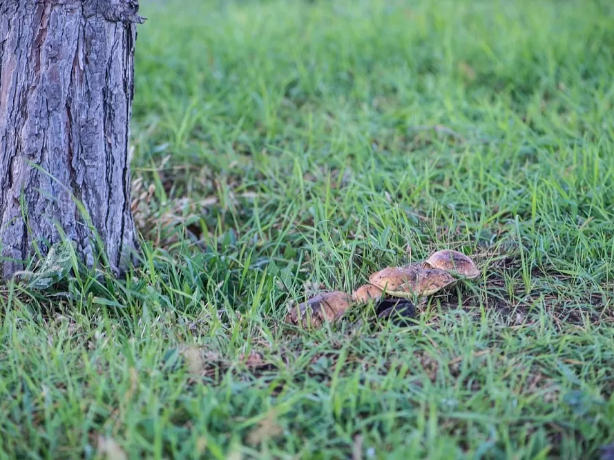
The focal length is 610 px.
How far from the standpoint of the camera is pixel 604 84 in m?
4.12

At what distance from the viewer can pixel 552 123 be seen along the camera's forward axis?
383 cm

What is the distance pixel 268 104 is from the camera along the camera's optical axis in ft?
13.1

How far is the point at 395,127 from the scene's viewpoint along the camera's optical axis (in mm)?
3931

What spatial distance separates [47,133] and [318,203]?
1.29 metres

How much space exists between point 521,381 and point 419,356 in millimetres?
365

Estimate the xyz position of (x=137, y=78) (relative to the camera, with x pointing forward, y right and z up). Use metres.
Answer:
(4.35, -1.21, 1.08)

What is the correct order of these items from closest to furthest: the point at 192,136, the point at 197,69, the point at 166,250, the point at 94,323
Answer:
the point at 94,323 < the point at 166,250 < the point at 192,136 < the point at 197,69

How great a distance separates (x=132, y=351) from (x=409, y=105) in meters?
2.67

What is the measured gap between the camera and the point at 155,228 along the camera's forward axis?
123 inches

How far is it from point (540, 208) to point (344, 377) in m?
1.51

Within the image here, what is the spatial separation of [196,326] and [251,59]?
2.79 m

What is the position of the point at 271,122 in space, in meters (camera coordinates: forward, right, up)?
(3.86, -0.22, 0.68)

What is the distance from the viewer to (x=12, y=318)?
94.8 inches

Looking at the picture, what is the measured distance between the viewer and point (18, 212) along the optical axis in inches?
102

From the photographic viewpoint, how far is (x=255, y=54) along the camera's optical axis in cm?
471

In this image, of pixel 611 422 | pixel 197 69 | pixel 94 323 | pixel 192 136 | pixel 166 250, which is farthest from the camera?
pixel 197 69

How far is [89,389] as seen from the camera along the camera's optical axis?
2023 millimetres

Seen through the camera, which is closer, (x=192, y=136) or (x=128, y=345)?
(x=128, y=345)

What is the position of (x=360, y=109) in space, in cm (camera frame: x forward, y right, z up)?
(417, 37, 83)

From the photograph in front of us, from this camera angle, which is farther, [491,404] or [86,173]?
[86,173]

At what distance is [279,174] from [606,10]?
392 centimetres
